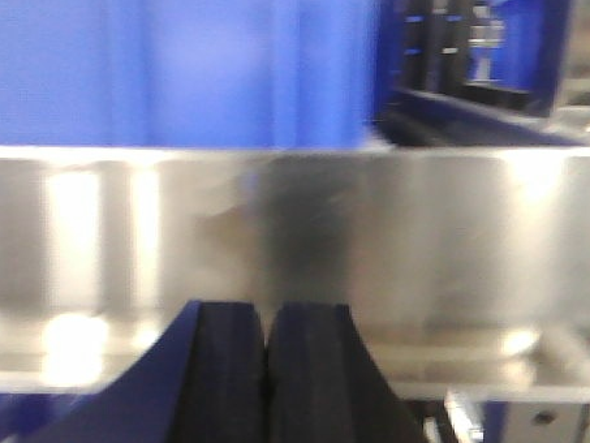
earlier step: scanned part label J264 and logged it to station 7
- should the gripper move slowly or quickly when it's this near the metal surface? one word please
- slowly
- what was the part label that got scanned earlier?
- the part label scanned earlier was J264.
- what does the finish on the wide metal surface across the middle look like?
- shiny silver with blurry bright reflections
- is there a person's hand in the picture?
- no, there's no hand in view.
- how far away is point [295, 342] from the camera in this shot
[mm]
- 101 mm
